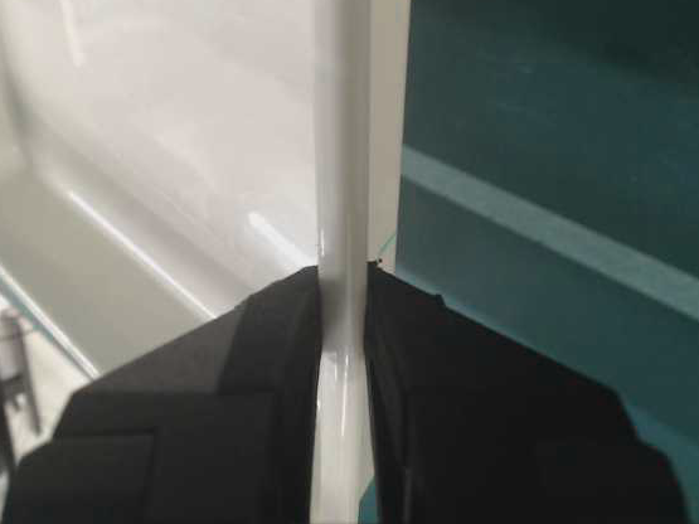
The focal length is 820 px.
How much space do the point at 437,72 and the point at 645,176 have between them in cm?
7.4

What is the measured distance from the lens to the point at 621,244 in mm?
238

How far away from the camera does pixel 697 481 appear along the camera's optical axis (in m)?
0.251

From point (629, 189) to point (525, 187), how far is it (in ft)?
0.109

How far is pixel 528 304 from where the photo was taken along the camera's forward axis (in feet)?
0.880

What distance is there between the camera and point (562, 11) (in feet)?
0.743

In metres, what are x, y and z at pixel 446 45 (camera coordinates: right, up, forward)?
(0.030, 0.067, 0.256)

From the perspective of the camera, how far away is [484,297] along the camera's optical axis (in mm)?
280

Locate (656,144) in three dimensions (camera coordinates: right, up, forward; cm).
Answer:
(8.2, 3.2, 22.1)

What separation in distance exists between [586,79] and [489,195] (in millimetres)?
50

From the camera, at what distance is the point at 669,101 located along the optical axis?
0.216 metres

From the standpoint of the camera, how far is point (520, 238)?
10.28 inches

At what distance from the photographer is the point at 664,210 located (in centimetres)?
22.5

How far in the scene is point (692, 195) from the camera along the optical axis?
21.9 centimetres

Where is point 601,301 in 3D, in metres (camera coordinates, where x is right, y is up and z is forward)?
(0.076, -0.012, 0.249)

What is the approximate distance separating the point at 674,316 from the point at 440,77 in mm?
101

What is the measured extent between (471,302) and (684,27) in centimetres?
11.4

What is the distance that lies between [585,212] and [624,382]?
5.5cm
